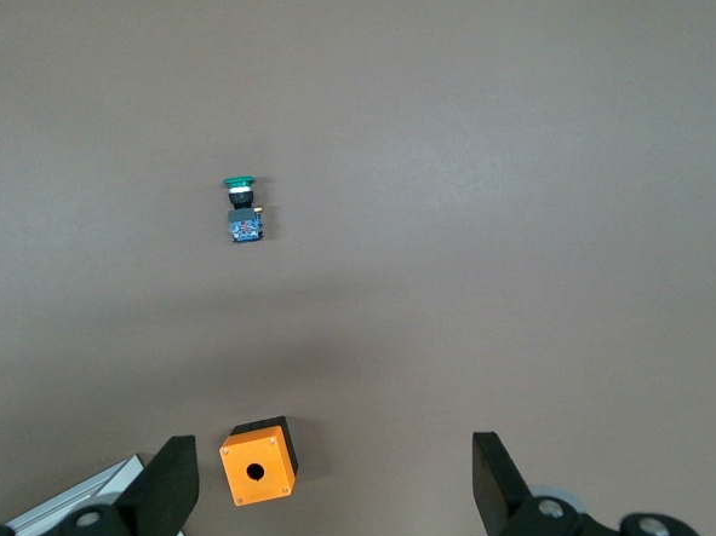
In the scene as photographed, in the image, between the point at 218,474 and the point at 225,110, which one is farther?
the point at 218,474

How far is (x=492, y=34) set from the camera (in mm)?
568

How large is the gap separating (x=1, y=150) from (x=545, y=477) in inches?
32.82

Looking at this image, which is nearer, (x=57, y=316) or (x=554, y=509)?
(x=554, y=509)

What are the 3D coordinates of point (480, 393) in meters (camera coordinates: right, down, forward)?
(0.163, 0.168, 0.618)

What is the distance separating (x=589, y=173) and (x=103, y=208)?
0.621 m

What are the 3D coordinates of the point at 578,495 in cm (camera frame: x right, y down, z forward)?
(30.3, 31.3, 63.0)

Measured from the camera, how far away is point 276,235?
1.980ft

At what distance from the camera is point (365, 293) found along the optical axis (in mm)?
608

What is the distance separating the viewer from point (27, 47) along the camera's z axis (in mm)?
587

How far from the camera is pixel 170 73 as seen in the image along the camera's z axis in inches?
23.03

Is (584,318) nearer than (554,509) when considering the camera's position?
No

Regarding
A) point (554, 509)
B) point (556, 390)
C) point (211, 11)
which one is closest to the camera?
point (554, 509)

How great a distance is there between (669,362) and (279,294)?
52.2cm

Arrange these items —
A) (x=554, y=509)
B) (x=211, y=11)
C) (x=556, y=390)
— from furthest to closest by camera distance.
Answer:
1. (x=556, y=390)
2. (x=211, y=11)
3. (x=554, y=509)

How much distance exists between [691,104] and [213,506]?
817 millimetres

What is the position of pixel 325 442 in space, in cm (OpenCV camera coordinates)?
(-4.4, 23.6, 63.2)

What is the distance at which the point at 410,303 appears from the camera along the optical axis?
1.994 feet

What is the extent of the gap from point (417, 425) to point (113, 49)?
0.619m

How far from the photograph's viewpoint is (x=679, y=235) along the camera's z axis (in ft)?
1.929

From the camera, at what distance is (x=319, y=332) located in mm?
616

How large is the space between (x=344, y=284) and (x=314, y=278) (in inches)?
1.57

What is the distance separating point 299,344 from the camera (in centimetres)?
61.8
